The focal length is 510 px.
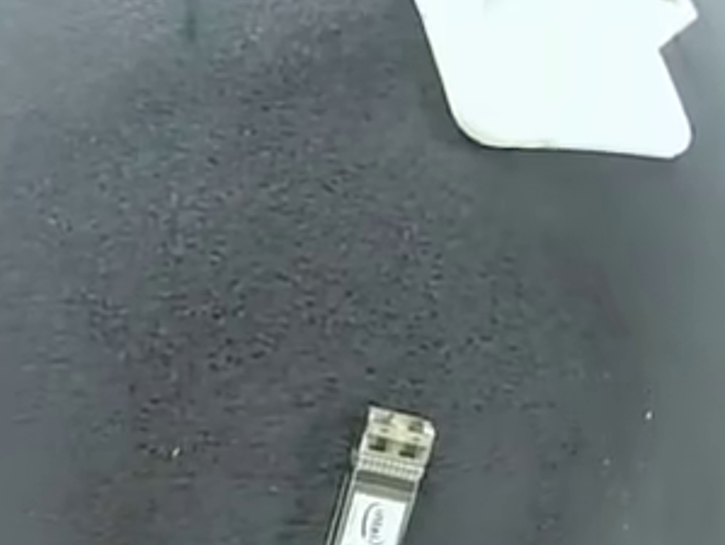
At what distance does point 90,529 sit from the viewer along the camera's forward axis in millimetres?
88

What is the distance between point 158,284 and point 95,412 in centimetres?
3.1

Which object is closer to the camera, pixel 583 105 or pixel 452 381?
pixel 452 381

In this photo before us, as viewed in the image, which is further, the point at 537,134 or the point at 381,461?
the point at 537,134

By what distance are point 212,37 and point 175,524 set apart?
0.391 feet

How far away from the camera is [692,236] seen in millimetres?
133

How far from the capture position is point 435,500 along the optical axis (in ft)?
0.34

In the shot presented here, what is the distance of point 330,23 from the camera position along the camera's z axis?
12.7 cm

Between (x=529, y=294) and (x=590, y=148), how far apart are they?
0.160 ft

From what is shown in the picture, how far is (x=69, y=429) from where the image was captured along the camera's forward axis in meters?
0.09

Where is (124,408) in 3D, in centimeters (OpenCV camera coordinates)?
(-5.0, 2.7, 9.6)

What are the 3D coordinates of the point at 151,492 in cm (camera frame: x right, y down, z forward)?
(-4.4, 4.5, 9.3)

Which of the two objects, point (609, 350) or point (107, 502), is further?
point (609, 350)

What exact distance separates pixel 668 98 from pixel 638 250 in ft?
0.20

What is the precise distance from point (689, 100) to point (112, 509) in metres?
0.21

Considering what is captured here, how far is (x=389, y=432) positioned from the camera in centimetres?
9.4

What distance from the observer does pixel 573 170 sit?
0.422ft

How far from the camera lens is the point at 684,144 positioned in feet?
0.45

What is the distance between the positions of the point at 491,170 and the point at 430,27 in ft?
0.14

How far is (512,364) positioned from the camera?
11.3cm

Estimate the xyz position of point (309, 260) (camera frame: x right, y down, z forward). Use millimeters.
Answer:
(-11, -3, 110)
